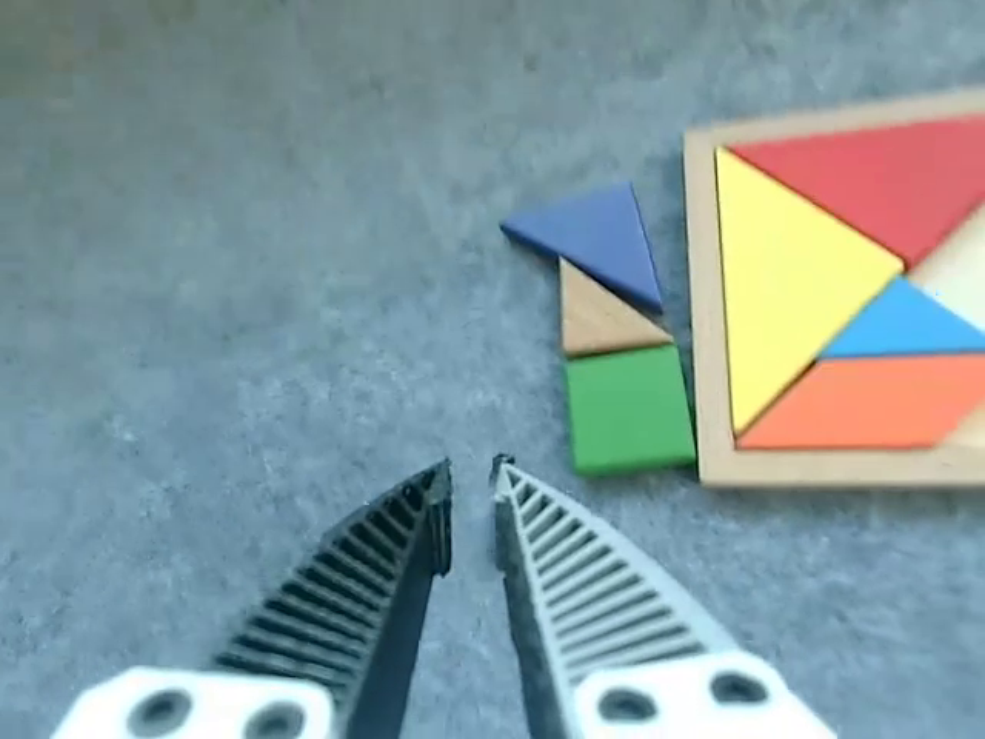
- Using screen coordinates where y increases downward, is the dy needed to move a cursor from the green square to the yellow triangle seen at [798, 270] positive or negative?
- negative
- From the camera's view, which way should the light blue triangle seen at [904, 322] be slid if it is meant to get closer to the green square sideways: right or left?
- left
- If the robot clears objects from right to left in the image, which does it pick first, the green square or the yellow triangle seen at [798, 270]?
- the yellow triangle
